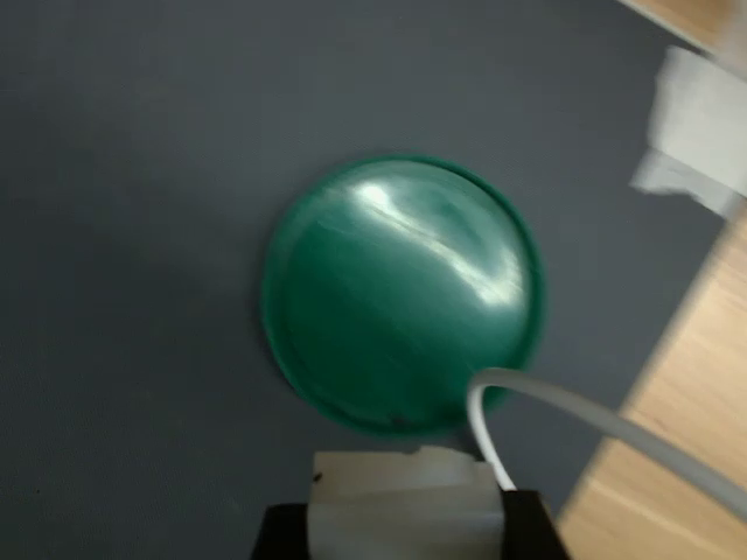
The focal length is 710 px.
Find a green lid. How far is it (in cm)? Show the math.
Location: (403, 285)
Edge pixels: (295, 386), (504, 200)
Span in pixels = √((504 − 295)² + (386 − 200)²) = 280 px
Real span ≈ 8.7 cm
Distance from the camera = focal length × real span / span in pixels = 710 × 8.7 / 280 = 22.1 cm
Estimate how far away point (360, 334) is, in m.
0.22
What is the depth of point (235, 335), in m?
0.23
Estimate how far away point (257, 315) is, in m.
0.23
